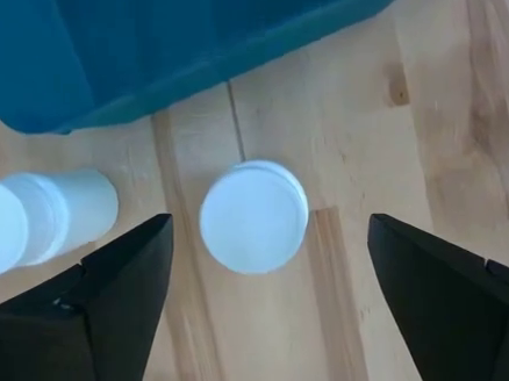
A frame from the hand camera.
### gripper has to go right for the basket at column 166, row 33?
No

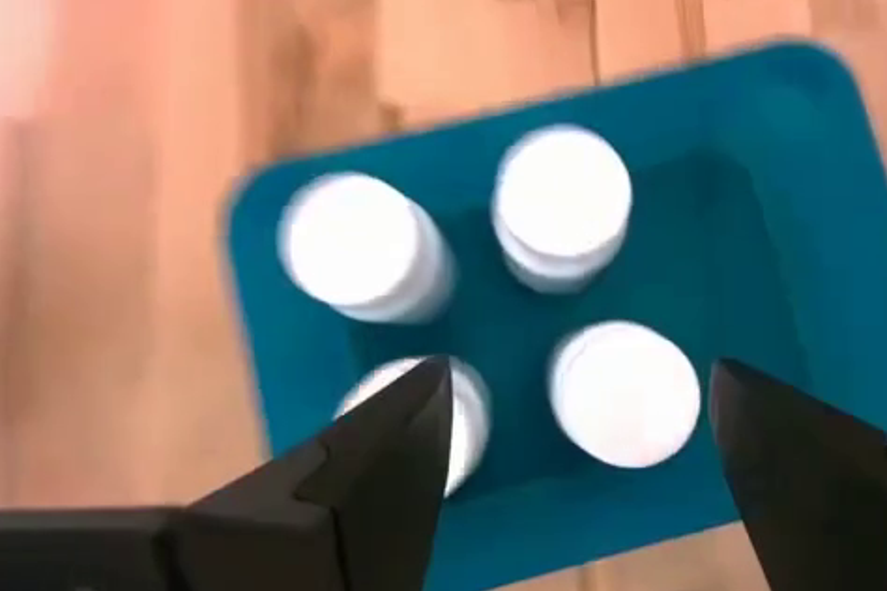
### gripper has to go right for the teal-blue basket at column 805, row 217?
Yes

